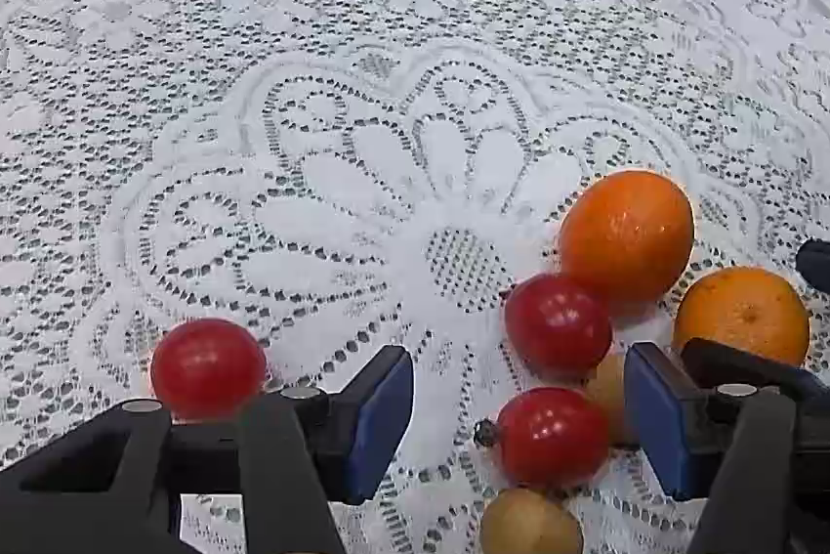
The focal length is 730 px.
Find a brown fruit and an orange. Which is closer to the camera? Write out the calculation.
Brown fruit: at (522, 525), depth ≈ 16.7 cm
Orange: at (625, 237), depth ≈ 22.6 cm
Comparison: 16.7 < 22.6
Closer to the camera: brown fruit
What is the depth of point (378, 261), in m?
0.239
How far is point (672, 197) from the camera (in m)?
0.234
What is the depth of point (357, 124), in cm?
28.2
